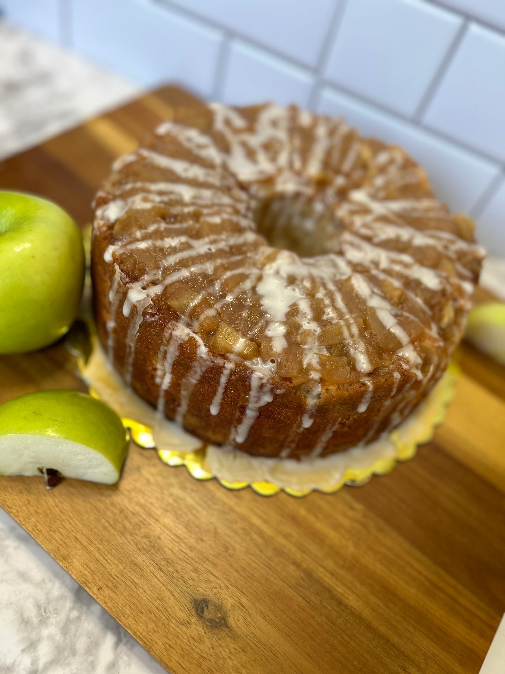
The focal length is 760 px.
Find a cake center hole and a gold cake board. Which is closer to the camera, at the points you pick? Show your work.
Cake center hole: pixel (299, 225), depth ≈ 49.0 cm
Gold cake board: pixel (264, 466), depth ≈ 42.7 cm
Depths: 42.7 < 49.0
Answer: gold cake board
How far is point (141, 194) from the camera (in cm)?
42.3
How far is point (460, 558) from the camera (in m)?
0.414
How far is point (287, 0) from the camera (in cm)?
51.9
